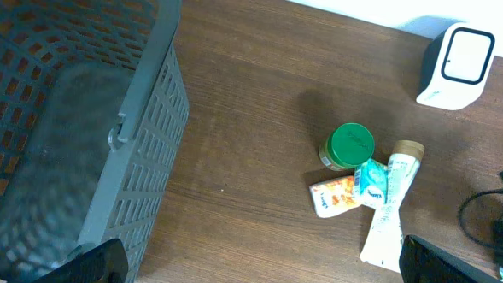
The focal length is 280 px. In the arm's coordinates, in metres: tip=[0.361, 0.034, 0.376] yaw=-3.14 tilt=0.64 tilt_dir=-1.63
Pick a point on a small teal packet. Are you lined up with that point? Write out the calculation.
Small teal packet: at (370, 188)
Going straight down, the gripper lands at: (254, 216)
Offset right in the picture ≈ 0.187 m
Offset up in the picture ≈ 0.047 m
Picture right, in the arm's axes = (cos(yaw), sin(yaw)) = (cos(-3.14), sin(-3.14)) = (-1.000, -0.002)
Picture up, in the arm's axes = (-sin(yaw), cos(yaw)) = (0.002, -1.000)
Move = offset right × picture right + offset up × picture up = 0.187 × (-1.000, -0.002) + 0.047 × (0.002, -1.000) = (-0.187, -0.047) m
Target = tip + move = (0.361, 0.034) + (-0.187, -0.047) = (0.174, -0.013) m
Distance to move = √((-0.187)² + (-0.047)²) = 0.193 m
Lined up (within 0.02 m)? 0.193 ≥ 0.02, so no
